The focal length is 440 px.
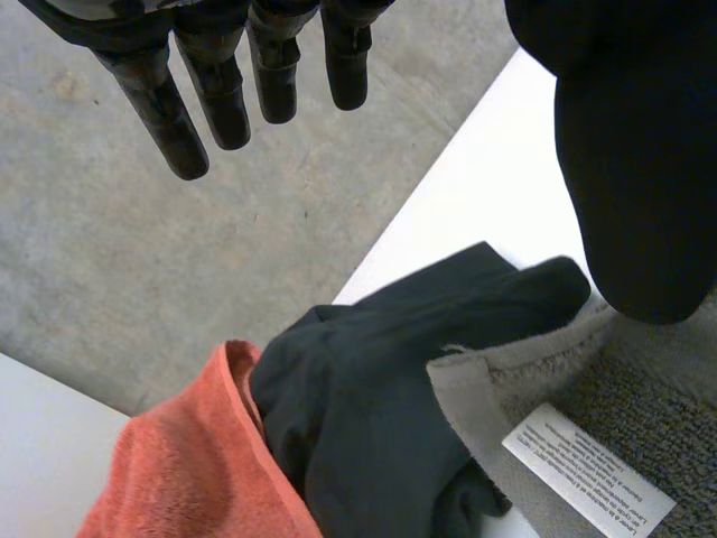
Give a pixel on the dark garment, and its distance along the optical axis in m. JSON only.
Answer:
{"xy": [370, 392], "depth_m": 0.205}

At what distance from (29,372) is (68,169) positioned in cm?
25.4

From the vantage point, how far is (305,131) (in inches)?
22.13

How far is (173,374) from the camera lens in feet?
1.963

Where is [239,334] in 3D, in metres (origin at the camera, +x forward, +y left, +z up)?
(0.604, 0.165, -0.085)

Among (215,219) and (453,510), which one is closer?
(453,510)

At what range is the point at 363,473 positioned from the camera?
0.653 ft

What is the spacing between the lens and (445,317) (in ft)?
0.693

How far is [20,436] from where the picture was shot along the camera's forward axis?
1.567ft

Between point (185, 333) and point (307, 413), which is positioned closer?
point (307, 413)

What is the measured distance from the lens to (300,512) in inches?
8.84

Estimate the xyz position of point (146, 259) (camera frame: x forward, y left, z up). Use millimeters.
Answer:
(558, 272, 17)

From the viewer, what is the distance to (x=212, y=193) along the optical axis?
21.89 inches

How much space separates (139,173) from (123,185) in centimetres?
2.4

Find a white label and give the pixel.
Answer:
(583, 465)

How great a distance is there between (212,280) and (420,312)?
16.68 inches

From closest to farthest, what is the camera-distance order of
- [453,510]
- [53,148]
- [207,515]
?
1. [453,510]
2. [207,515]
3. [53,148]

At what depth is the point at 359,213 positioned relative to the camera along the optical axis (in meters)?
0.600

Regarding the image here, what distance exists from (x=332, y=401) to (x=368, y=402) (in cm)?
2.2
